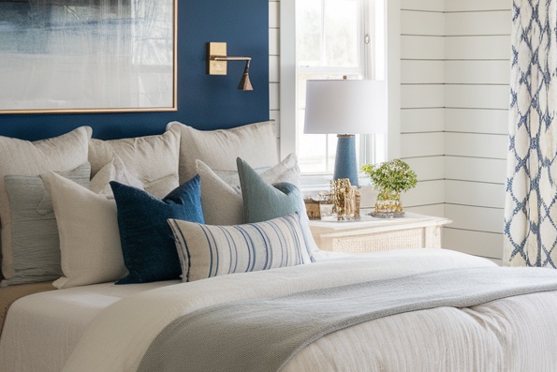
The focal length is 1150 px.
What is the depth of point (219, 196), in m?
4.465
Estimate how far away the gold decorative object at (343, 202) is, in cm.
529.3
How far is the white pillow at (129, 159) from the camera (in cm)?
457.8
